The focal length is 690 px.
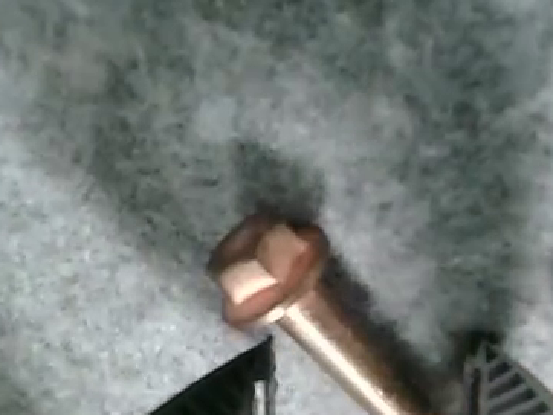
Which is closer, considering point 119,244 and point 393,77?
point 393,77

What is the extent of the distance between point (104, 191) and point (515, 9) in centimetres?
6.5

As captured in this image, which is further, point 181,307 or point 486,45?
point 181,307

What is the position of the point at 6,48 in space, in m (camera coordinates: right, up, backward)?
(-0.039, 0.023, -0.104)

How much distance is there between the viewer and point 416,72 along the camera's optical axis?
0.093m

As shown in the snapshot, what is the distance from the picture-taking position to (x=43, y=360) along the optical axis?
0.130 m

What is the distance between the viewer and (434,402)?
0.386 feet

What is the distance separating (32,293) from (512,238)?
0.081 metres

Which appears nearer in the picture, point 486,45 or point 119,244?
point 486,45

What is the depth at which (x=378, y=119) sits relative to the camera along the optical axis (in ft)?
0.319

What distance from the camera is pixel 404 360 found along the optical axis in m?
0.115

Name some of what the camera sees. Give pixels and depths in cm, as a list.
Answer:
- copper bolt (318, 315): 10.7 cm

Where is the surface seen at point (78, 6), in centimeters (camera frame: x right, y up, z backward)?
(-2.7, 2.8, -9.9)

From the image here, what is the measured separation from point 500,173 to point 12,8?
0.072 metres

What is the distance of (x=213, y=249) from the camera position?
0.365 ft

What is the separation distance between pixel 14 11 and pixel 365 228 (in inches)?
2.32

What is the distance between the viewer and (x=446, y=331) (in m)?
0.110

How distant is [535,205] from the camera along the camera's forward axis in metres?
0.098
